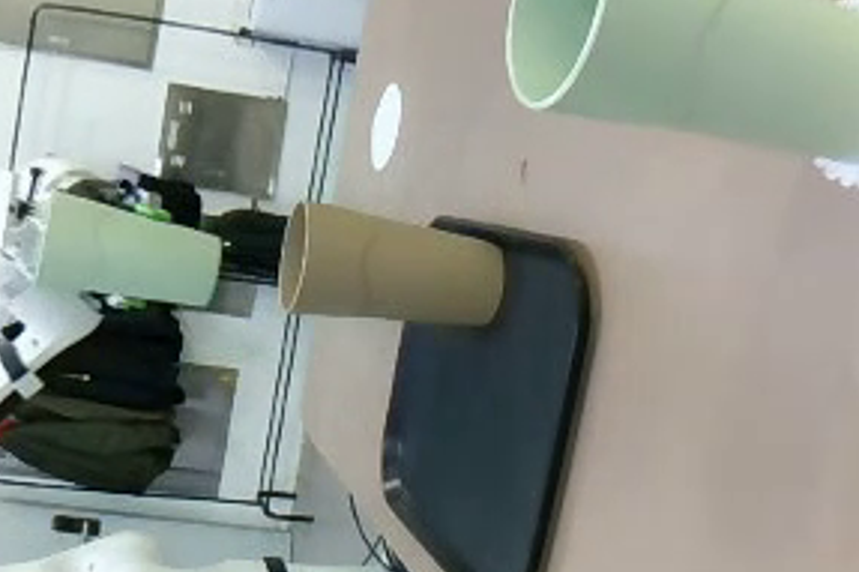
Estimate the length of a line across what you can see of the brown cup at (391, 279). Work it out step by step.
Physical size ≈ 7.0 cm
Edge pixels: (387, 318), (397, 223)
Apparent size = √((397 − 387)² + (318 − 223)²) = 96 px
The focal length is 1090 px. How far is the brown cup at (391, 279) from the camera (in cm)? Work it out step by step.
Distance = focal length × physical size ÷ apparent size = 1090 × 7.0 ÷ 96 = 79.5 cm
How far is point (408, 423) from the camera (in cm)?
97.5
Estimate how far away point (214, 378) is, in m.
4.734
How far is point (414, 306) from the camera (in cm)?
80.0
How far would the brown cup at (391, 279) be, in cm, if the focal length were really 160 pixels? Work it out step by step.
Distance = focal length × physical size ÷ apparent size = 160 × 7.0 ÷ 96 = 11.7 cm
